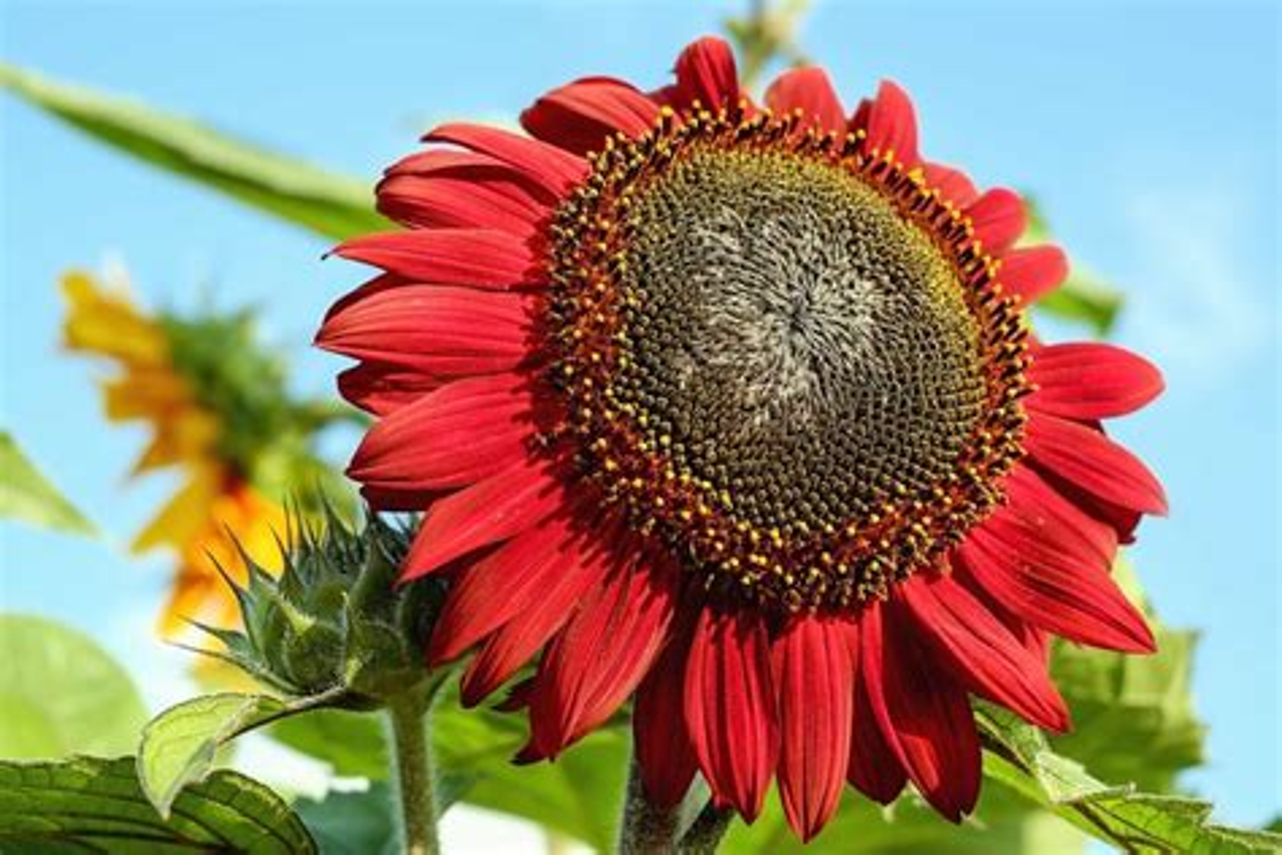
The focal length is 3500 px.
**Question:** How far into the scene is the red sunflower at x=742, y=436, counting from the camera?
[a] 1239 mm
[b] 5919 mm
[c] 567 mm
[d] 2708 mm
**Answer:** [c] 567 mm

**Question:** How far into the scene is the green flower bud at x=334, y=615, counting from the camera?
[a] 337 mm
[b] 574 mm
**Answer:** [b] 574 mm

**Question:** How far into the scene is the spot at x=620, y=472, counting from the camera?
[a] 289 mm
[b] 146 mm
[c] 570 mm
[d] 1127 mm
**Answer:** [c] 570 mm

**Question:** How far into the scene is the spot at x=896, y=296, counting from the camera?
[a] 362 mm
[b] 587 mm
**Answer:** [b] 587 mm

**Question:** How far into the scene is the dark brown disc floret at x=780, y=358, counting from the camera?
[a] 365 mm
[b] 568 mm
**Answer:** [b] 568 mm

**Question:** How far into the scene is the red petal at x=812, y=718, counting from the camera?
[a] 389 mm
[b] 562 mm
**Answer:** [b] 562 mm

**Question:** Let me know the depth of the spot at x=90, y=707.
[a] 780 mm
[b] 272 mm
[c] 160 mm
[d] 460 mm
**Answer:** [a] 780 mm

